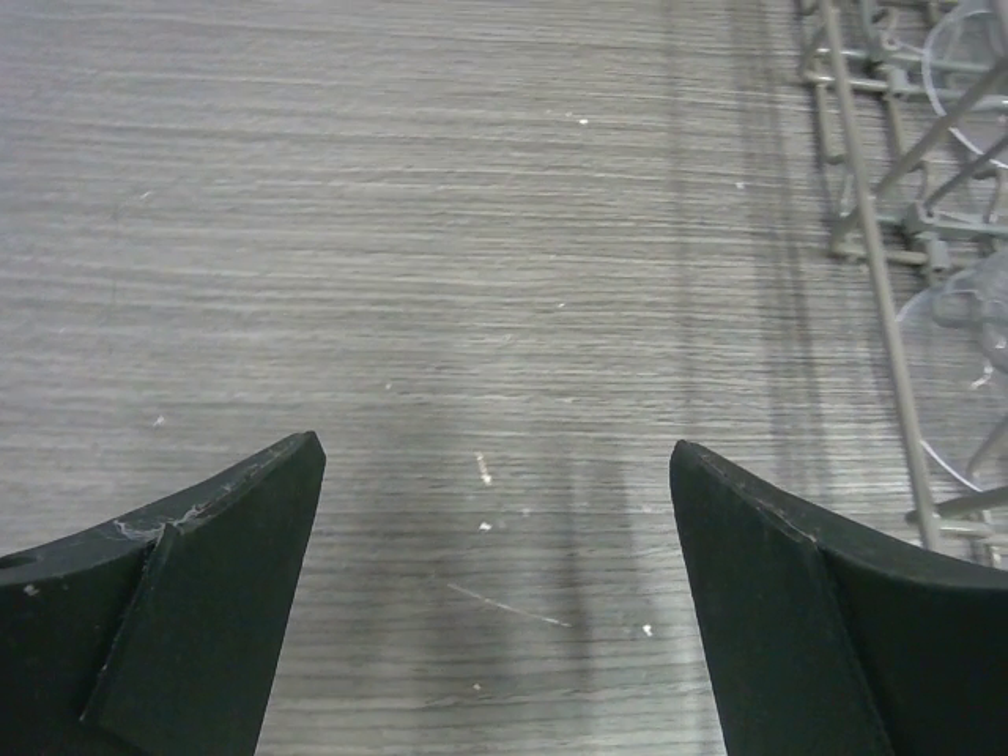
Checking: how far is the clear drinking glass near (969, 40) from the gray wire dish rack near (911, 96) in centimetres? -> 5.1 centimeters
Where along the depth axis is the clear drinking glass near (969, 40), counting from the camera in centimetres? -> 27.9 centimeters
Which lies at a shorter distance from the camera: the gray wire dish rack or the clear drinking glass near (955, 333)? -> the clear drinking glass
